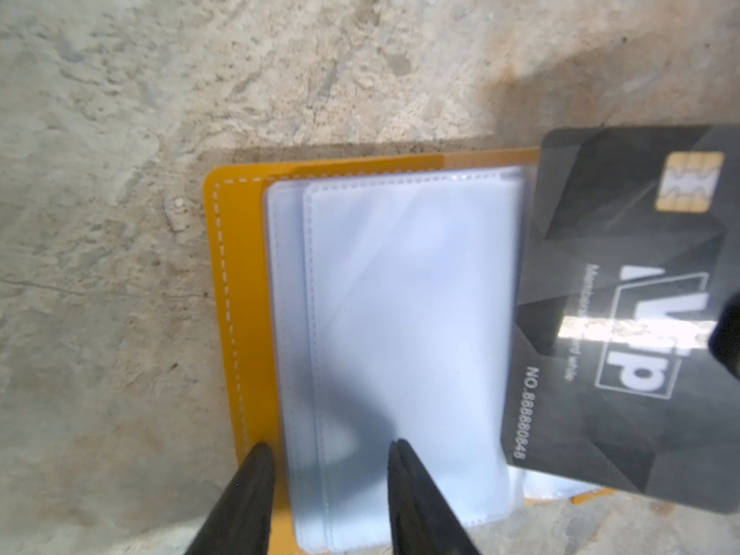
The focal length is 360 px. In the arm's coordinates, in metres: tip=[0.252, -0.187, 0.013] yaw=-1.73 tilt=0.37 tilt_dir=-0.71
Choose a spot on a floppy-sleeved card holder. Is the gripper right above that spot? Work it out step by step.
Floppy-sleeved card holder: pixel (243, 300)
Spot straight below the gripper: (333, 453)
Gap right in the picture ≈ -0.022 m
Gap up in the picture ≈ 0.040 m
Picture right, in the arm's axes = (cos(yaw), sin(yaw)) = (cos(-1.73), sin(-1.73)) = (-0.159, -0.987)
Picture up, in the arm's axes = (-sin(yaw), cos(yaw)) = (0.987, -0.159)
Move = gap right × picture right + gap up × picture up = -0.022 × (-0.159, -0.987) + 0.040 × (0.987, -0.159) = (0.043, 0.015) m
Goal = tip + move = (0.252, -0.187) + (0.043, 0.015) = (0.295, -0.172) m
Distance to move = √(0.043² + 0.015²) = 0.046 m
Lined up (within 0.02 m)? 0.046 ≥ 0.02, so no
